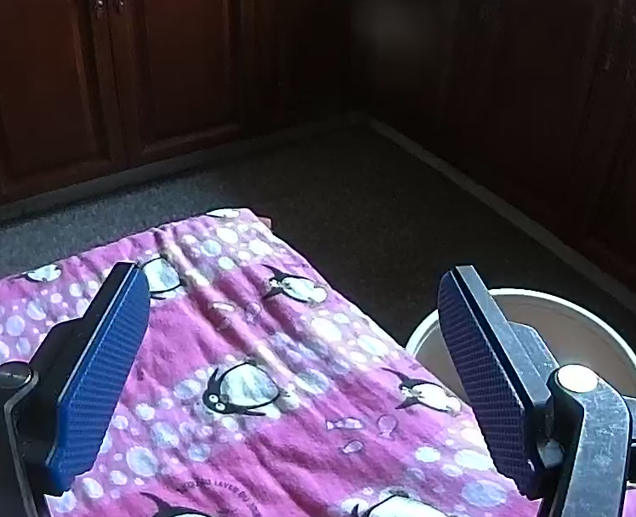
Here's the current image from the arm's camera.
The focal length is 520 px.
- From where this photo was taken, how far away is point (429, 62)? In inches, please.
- Point (429, 62) sits 53.8in from the camera.
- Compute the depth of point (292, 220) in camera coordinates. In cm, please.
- Point (292, 220) has a depth from the camera of 135.6cm.
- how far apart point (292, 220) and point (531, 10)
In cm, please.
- The distance separating point (292, 220) and point (531, 10) is roughly 78.8cm.
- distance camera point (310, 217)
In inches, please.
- Along the camera's viewing axis, point (310, 217) is 54.1in out.
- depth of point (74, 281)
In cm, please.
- From the lens, point (74, 281) is about 42.3cm away.
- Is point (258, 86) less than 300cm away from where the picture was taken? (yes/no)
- Yes
